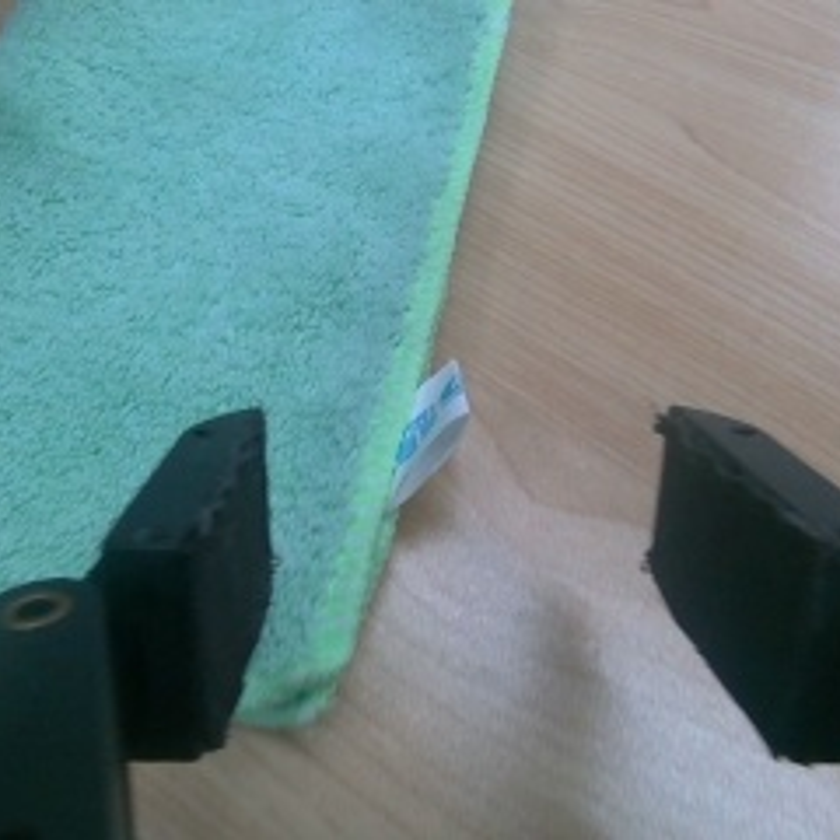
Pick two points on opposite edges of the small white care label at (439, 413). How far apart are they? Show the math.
True size ≈ 2.4 cm
Endpoints: (414, 490), (456, 364)
Size in the image = sqrt((456 - 414)^2 + (490 - 364)^2) = 133 px
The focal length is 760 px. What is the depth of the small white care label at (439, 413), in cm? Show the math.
Depth = focal length * true size / size in the image = 760 * 2.4 / 133 = 13.7 cm
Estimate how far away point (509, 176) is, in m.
0.184
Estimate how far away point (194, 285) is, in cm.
16.1
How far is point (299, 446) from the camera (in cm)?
14.1
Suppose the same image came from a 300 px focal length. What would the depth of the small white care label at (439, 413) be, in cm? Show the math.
Depth = focal length * true size / size in the image = 300 * 2.4 / 133 = 5.4 cm
